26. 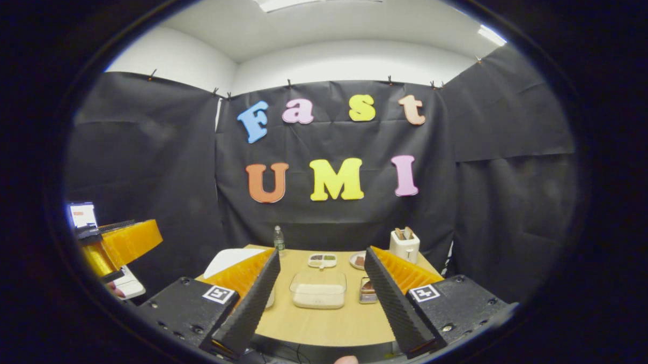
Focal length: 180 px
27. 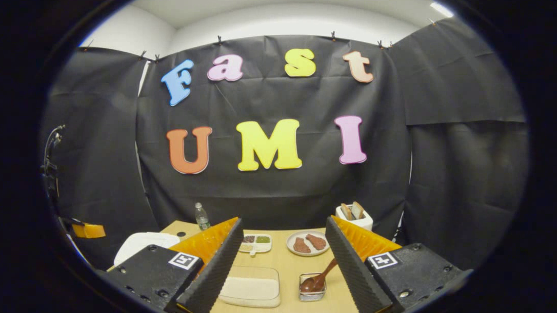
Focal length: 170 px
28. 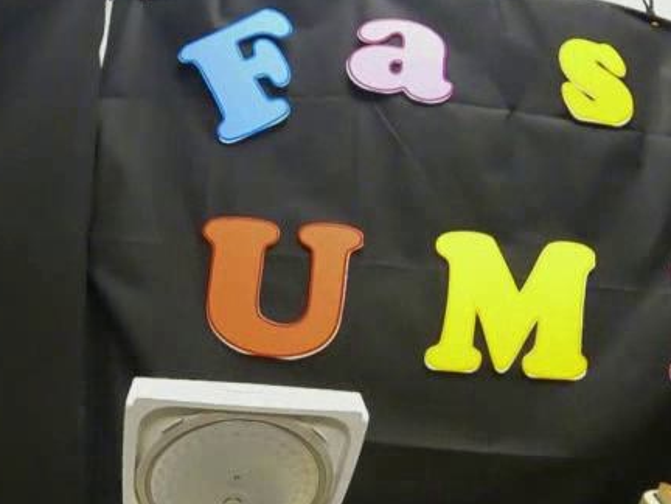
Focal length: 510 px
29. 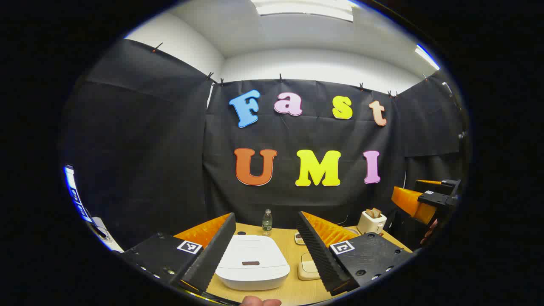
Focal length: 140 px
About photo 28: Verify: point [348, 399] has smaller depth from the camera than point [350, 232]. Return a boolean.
true
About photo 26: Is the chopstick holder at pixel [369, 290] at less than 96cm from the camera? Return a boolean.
true
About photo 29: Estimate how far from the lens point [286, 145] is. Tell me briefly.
Roughly 94.2cm.
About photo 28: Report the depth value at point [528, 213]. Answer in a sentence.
I'd estimate 92.4cm.
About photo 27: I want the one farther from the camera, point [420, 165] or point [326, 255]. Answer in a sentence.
Point [420, 165] is the farther one.
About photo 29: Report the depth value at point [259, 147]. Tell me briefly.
Close to 95.1cm.
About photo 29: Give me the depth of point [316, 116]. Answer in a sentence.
Its depth is about 93.5cm.
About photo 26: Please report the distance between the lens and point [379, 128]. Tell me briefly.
114.6cm or so.
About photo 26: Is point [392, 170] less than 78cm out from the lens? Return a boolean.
false
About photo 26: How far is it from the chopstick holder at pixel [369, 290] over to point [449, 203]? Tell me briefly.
roughly 97.3cm
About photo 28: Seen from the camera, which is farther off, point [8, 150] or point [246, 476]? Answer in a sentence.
It would be point [8, 150].
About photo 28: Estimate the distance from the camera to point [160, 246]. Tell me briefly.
Roughly 94.0cm.
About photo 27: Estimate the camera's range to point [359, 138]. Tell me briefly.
Depth: 87.9cm.
